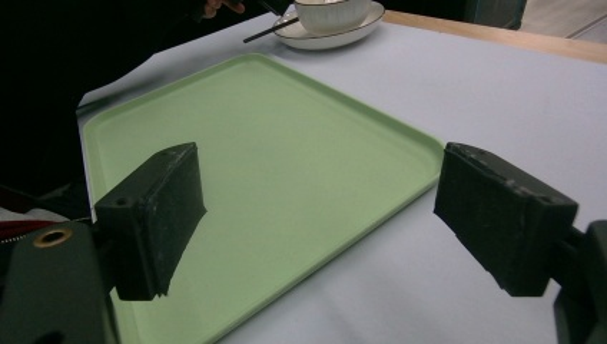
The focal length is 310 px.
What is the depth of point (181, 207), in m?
0.09
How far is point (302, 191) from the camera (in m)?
0.26
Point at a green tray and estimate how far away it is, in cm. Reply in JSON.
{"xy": [315, 166], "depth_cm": 27.4}
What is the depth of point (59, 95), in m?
0.43
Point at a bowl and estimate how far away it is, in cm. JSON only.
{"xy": [329, 17], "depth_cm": 43.2}
